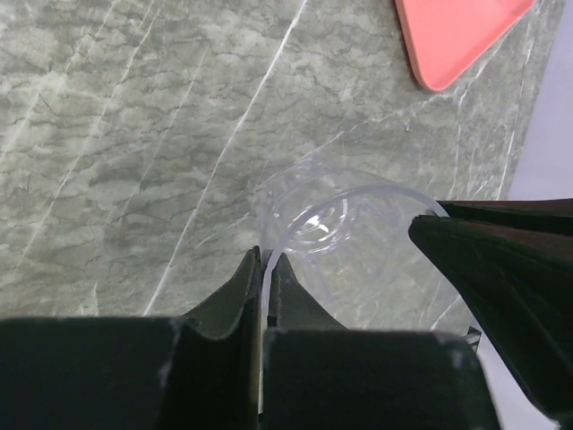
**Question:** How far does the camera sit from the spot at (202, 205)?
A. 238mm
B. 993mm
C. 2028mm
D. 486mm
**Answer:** A.

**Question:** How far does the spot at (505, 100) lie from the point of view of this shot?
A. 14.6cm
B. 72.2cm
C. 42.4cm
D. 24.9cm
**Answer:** C.

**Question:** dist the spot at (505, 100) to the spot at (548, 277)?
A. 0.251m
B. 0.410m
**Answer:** B.

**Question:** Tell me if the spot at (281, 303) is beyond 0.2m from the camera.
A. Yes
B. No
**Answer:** B.

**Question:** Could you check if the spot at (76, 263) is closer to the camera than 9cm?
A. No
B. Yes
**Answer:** A.

